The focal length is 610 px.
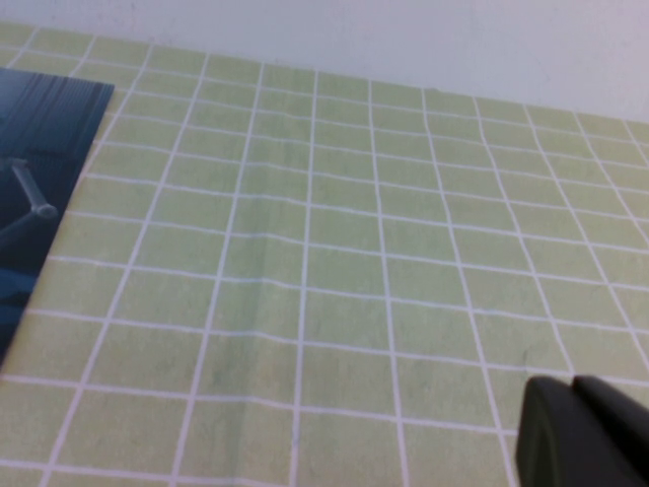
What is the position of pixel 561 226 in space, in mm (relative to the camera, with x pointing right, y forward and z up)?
(167, 434, 21)

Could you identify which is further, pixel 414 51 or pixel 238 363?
pixel 414 51

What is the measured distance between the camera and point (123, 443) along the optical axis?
10.21 inches

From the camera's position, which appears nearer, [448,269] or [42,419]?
[42,419]

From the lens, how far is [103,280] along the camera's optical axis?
0.327 m

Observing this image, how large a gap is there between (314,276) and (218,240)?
6.2 cm

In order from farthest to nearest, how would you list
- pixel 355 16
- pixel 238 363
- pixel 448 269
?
pixel 355 16, pixel 448 269, pixel 238 363

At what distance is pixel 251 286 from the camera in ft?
1.118

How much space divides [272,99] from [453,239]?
20.4 cm

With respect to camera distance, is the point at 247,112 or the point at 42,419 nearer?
the point at 42,419

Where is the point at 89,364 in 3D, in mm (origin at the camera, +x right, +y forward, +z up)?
(-107, 286, -50)

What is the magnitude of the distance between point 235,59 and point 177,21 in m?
0.057

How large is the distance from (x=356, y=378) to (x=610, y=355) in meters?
0.149

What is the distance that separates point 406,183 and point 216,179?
136mm

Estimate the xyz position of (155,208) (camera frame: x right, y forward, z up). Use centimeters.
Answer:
(-10.3, 38.0, 3.0)

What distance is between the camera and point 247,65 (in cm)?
54.8

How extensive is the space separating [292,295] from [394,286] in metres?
0.062

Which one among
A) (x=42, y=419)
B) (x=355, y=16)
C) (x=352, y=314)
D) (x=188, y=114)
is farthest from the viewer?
(x=355, y=16)

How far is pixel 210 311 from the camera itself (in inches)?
12.67

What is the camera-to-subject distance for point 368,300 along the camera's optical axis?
34.7 centimetres

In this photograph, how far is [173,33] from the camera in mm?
546

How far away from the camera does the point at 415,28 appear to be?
1.750 feet

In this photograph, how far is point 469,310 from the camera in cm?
35.4
